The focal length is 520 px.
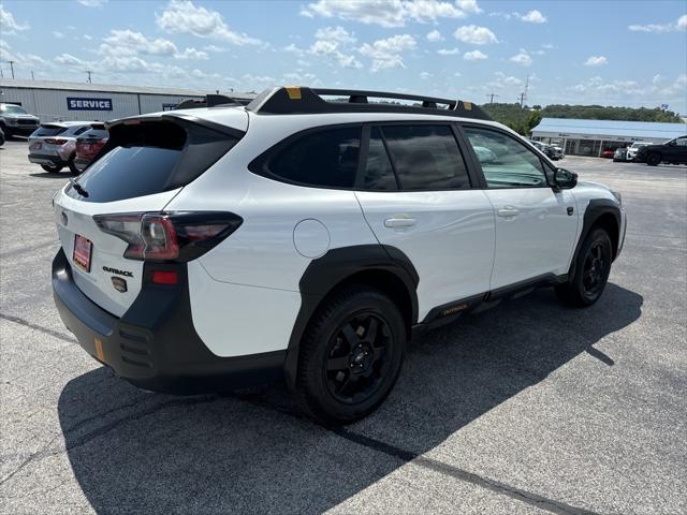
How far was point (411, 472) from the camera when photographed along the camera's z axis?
2600 mm

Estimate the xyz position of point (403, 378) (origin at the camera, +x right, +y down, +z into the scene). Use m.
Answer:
(0.41, 0.83, 3.59)

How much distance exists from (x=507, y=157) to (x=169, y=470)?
319cm

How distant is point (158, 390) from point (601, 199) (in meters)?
4.19

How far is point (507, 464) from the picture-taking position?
8.81ft

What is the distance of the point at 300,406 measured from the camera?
9.49 feet

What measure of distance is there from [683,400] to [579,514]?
157 centimetres

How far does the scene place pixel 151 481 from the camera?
2508 millimetres

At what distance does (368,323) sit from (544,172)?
2.23 metres

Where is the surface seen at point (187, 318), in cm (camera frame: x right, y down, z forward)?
(-68, 26, 227)

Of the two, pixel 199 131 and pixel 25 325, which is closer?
pixel 199 131

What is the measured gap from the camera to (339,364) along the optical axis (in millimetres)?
2867

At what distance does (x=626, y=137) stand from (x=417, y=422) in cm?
6366

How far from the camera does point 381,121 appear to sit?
317 cm

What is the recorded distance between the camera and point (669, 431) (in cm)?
301

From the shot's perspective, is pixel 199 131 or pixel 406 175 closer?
pixel 199 131

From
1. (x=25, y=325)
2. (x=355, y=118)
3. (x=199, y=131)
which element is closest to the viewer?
(x=199, y=131)

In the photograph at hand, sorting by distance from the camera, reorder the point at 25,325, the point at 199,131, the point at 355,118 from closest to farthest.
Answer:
the point at 199,131, the point at 355,118, the point at 25,325

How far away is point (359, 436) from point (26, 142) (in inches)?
1245

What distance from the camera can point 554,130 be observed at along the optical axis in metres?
62.2

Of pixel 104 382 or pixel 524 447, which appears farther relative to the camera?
pixel 104 382

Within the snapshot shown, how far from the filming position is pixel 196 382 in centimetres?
239

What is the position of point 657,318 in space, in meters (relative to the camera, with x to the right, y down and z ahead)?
(2.98, 0.58, 4.93)
